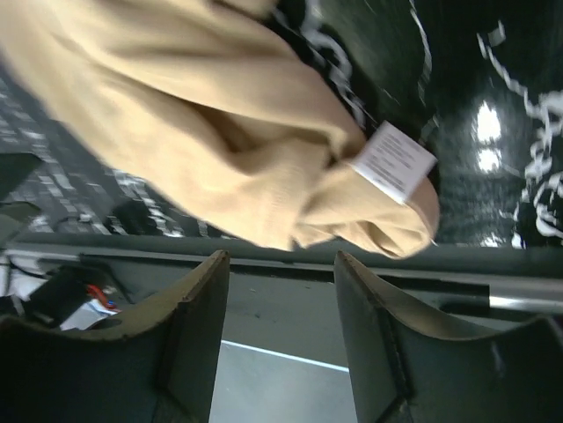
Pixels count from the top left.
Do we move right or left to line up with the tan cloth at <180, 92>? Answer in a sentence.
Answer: To grasp the tan cloth at <180, 92>, the jaws have to slide left.
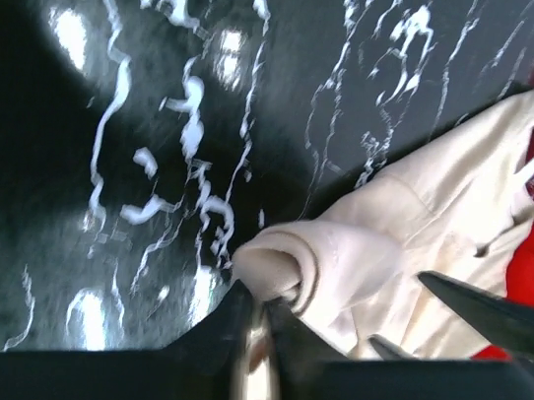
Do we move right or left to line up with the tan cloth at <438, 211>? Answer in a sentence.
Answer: To grasp the tan cloth at <438, 211>, the jaws have to slide right.
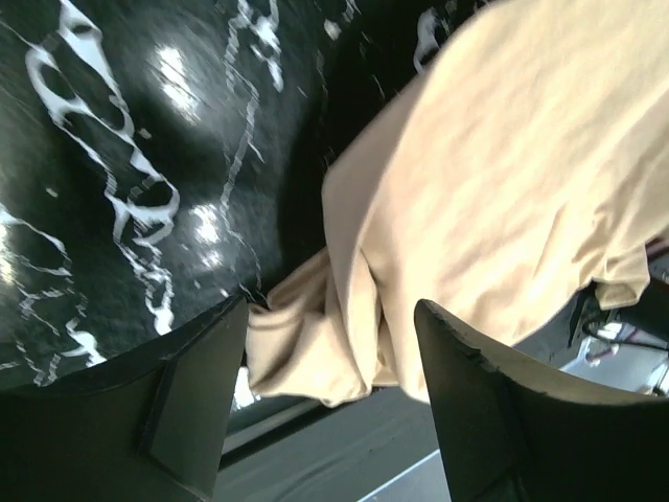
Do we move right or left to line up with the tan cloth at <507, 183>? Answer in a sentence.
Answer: To grasp the tan cloth at <507, 183>, the jaws have to slide right.
